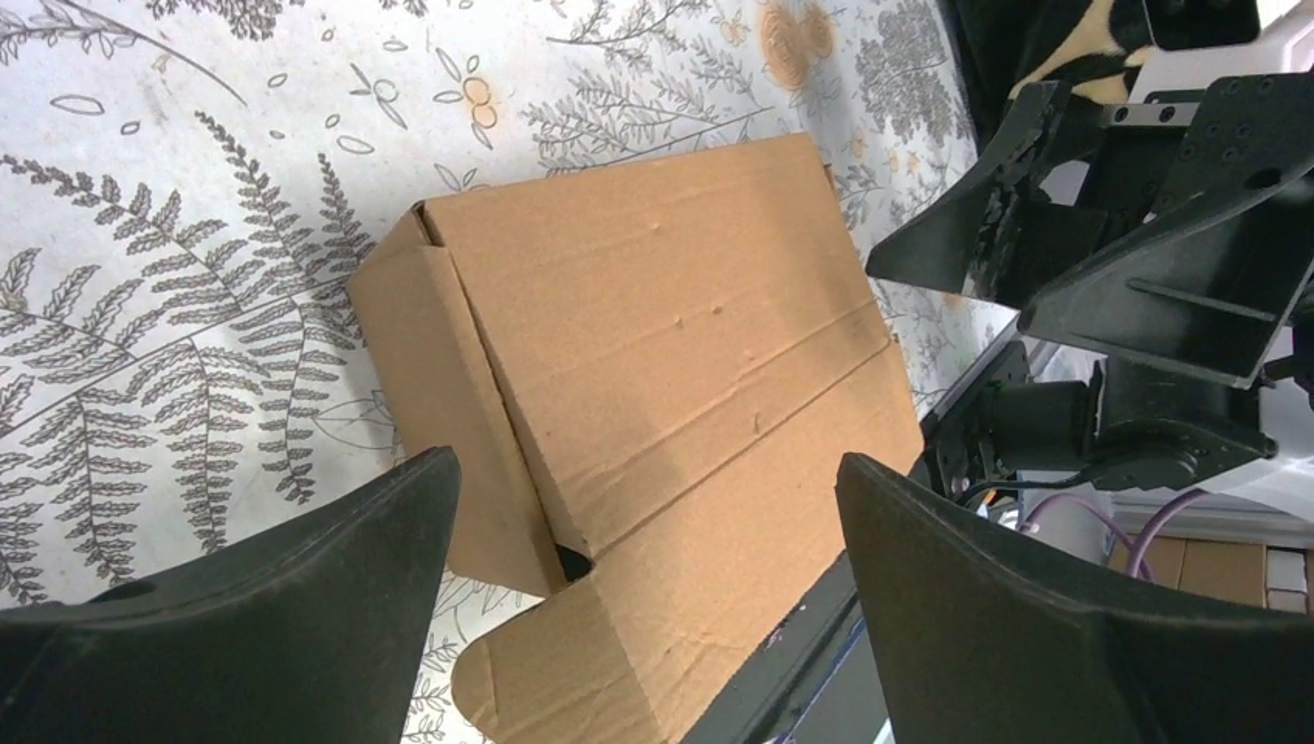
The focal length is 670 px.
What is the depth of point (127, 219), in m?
0.151
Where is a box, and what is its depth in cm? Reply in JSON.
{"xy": [626, 337], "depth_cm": 17.9}
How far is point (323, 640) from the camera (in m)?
0.088
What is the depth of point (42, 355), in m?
0.139
